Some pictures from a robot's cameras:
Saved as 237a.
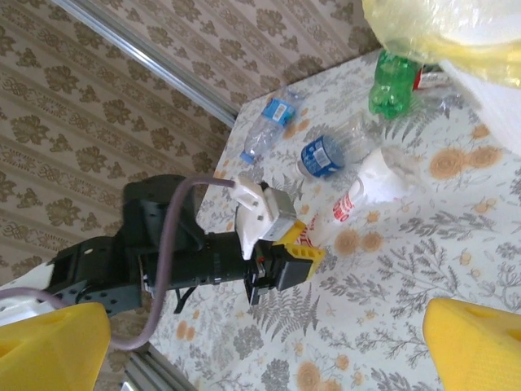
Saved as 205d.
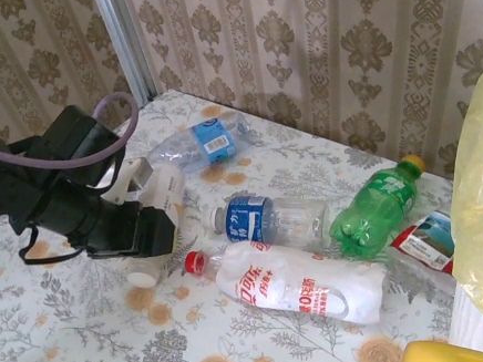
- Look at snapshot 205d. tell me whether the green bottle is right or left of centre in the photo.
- Right.
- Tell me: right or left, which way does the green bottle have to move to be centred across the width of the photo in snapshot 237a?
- Left.
